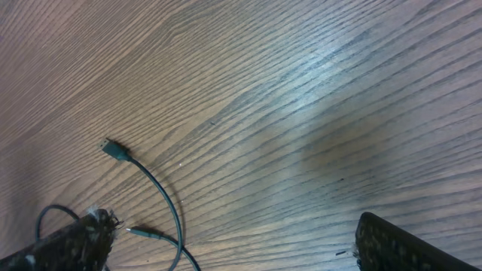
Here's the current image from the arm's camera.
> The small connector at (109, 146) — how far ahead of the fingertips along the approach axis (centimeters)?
17.3
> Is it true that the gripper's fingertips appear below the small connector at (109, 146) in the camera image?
yes
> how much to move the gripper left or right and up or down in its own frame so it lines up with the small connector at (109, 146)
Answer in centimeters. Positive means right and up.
(-14.8, -5.6)
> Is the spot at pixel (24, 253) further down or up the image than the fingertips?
down
